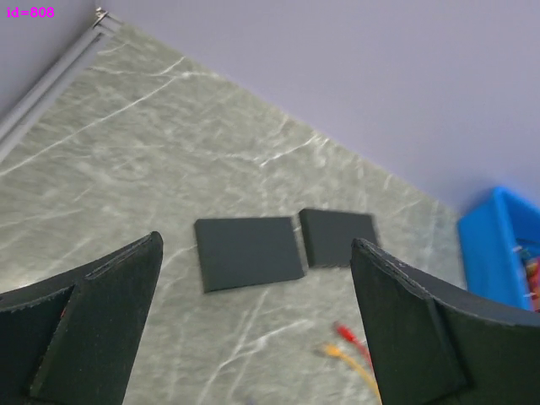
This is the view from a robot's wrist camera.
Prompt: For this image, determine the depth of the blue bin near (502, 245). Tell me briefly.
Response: The depth is 655 millimetres.

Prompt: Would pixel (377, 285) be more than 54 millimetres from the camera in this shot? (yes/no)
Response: yes

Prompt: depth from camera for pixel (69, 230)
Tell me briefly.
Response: About 402 millimetres from the camera.

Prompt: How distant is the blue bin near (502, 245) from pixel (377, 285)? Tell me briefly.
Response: Roughly 693 millimetres.

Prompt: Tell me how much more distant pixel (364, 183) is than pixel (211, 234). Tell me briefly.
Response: 242 millimetres behind.

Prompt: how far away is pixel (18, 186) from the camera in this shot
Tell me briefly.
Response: 396 millimetres.

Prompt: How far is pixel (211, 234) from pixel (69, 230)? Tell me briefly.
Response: The distance is about 175 millimetres.

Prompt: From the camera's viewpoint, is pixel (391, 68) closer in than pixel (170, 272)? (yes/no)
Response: no

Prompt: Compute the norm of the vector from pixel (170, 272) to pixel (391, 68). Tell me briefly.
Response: Straight line: 492 millimetres.

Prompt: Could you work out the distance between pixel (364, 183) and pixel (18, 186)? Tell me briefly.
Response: Approximately 593 millimetres.

